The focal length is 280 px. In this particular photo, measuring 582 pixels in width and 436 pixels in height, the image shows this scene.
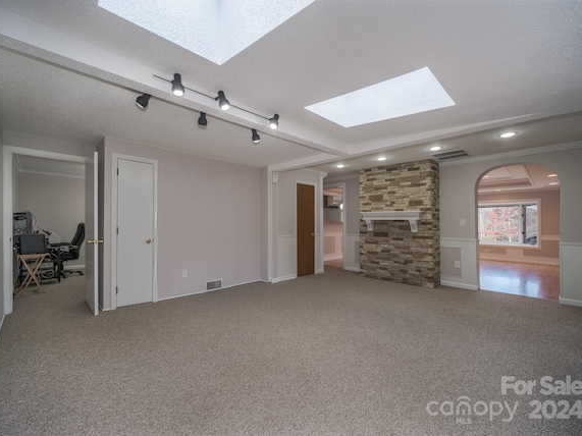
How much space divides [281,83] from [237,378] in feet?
7.66

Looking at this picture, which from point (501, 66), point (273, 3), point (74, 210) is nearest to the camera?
point (273, 3)

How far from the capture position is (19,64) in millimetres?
1922

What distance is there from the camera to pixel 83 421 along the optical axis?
5.20 feet

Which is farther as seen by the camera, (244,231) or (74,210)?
(74,210)

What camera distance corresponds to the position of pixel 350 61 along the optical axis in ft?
6.47

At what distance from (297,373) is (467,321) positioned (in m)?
2.33

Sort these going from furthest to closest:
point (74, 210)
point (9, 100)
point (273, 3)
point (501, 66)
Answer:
point (74, 210), point (9, 100), point (501, 66), point (273, 3)

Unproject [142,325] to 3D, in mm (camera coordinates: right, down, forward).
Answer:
(-1678, 1209, 3057)

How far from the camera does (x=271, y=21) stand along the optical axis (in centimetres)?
164

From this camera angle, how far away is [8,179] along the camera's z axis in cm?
342

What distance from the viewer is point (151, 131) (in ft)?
11.0

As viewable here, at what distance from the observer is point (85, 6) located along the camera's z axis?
1.45m

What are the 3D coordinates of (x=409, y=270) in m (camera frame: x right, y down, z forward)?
(2.20, 0.98, 5.30)

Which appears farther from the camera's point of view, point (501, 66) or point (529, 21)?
point (501, 66)

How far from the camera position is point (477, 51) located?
189cm

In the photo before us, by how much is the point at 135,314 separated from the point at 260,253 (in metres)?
2.54

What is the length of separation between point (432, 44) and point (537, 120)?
7.25ft

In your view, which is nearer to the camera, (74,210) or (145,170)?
(145,170)

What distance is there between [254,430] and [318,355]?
100cm

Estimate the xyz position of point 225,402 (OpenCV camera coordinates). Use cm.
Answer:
(-43, 120, 178)

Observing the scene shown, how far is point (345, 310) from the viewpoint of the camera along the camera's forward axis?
372 cm

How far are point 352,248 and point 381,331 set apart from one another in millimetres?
3865
